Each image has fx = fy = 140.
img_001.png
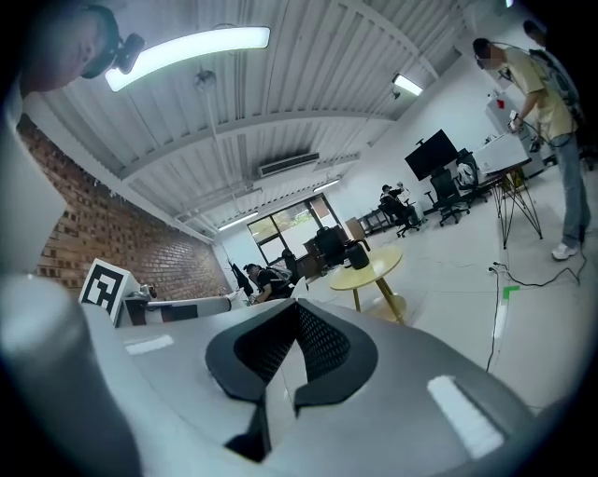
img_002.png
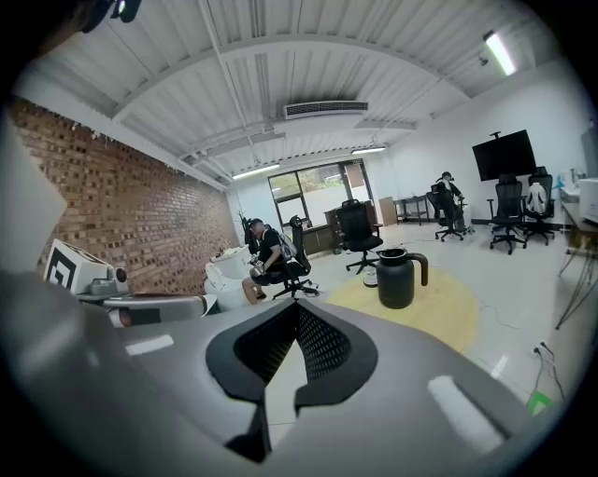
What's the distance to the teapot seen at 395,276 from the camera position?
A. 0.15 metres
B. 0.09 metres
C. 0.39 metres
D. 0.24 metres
C
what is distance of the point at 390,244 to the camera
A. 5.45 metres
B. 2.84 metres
B
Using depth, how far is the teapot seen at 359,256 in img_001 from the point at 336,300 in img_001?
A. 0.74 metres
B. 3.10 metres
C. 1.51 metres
C
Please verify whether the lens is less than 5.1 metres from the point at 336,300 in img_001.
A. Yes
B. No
A
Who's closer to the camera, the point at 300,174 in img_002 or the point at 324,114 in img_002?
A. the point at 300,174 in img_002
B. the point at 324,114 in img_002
B
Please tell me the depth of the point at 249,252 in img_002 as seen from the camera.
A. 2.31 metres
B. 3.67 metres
B
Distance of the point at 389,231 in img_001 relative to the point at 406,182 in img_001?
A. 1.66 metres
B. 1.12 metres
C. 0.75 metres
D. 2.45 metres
A
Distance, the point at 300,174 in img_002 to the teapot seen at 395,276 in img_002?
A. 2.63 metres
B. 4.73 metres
B
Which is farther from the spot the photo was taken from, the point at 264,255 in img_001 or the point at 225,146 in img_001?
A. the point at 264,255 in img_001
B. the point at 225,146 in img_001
A
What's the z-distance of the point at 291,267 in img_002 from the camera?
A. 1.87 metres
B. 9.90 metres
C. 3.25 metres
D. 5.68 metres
A
